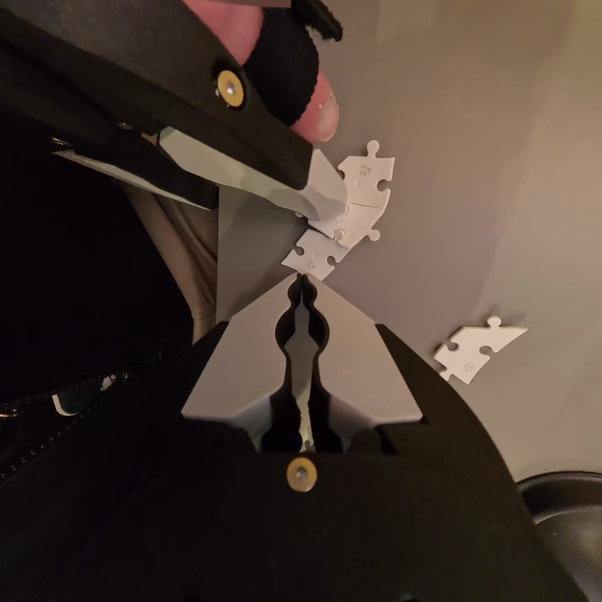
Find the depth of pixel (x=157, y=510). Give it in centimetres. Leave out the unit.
4.5
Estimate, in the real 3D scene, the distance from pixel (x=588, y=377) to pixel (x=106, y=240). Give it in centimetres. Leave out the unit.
28.3
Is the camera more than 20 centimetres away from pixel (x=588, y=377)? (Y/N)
N
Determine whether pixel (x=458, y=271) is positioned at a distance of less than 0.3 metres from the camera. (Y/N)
Y
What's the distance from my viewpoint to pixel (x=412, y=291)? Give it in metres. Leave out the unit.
0.139
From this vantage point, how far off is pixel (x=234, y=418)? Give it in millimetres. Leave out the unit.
63
